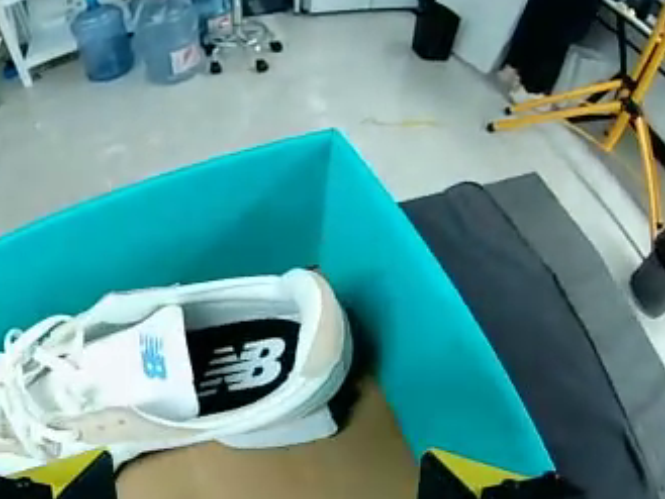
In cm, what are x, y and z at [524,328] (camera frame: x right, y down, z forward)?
(17.2, 6.4, 34.6)

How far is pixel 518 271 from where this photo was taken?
0.381 m

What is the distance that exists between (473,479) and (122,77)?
2.262m

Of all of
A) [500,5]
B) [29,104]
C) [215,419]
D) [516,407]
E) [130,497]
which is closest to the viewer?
[516,407]

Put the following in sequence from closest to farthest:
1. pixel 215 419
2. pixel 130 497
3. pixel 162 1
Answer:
pixel 215 419
pixel 130 497
pixel 162 1

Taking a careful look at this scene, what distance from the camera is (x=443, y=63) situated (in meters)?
2.143

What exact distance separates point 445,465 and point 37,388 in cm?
20.2

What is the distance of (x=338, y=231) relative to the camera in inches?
11.27

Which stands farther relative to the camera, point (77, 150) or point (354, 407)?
point (77, 150)

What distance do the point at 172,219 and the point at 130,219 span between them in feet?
0.085

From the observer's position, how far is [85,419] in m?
0.159

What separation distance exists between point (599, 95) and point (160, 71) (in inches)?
87.08

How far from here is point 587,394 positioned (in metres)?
0.314

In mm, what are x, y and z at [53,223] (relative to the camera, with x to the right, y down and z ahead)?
(-147, -18, 192)

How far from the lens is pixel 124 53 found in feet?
5.918

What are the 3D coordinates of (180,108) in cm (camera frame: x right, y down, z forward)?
(-63.5, -63.3, 169.6)

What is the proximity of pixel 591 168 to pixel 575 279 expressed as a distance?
1.795 meters

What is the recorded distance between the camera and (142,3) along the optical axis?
59.43 inches

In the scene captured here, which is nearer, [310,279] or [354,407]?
[310,279]

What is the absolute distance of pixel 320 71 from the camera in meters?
1.935

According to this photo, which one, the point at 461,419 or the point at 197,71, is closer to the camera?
the point at 461,419

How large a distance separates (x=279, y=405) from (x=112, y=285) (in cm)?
14.2

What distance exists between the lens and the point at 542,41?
6.188ft
